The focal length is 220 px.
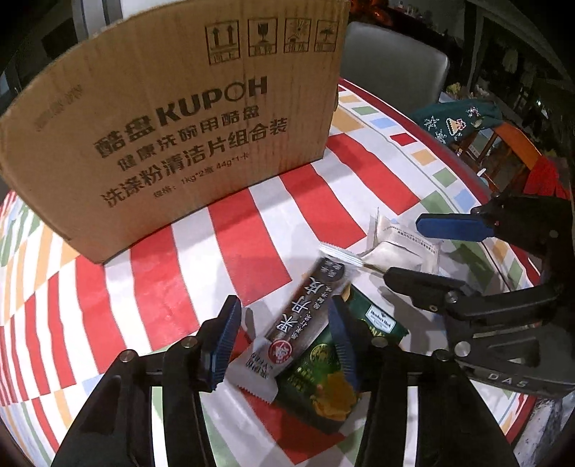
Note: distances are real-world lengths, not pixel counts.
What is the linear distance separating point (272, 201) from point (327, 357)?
12.1cm

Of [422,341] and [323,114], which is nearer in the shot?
[422,341]

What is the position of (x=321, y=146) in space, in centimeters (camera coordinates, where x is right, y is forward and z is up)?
(3.3, 18.1, 8.7)

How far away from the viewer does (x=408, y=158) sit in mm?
212

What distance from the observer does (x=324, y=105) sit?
139 mm

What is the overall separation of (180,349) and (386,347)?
0.254 ft

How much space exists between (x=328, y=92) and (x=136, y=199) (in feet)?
0.497

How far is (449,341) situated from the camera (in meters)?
0.070

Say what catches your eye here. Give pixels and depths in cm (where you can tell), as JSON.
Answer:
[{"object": "green snack bag", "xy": [323, 381], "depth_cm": 10.6}, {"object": "pouch", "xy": [395, 252], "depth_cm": 12.9}, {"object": "green patterned cloth", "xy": [460, 122]}, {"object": "long dark bar packet", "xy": [302, 320], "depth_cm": 11.7}, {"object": "brown cardboard box", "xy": [179, 122], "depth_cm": 9.7}]

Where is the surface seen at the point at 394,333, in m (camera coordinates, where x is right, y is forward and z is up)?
(0.068, 0.117, -0.055)

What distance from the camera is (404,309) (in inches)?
5.30

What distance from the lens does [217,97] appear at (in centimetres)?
9.7

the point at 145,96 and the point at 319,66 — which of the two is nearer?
the point at 145,96

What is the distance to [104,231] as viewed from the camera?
119 mm

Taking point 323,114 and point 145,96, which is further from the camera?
point 323,114

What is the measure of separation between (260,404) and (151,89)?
18.0 cm

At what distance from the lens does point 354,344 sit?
78 millimetres

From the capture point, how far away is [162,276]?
14.2cm
